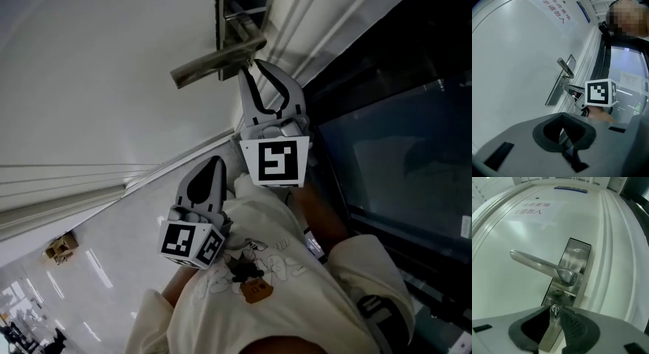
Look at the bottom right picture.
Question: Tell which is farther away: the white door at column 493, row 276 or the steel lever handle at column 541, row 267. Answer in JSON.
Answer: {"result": "white door"}

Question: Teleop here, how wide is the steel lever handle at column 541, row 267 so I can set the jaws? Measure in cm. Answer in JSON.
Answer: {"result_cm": 2.0}

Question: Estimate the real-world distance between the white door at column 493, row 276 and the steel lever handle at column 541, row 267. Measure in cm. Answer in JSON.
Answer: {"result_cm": 20.8}

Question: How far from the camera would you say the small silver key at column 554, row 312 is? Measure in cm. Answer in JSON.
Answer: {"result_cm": 14.4}

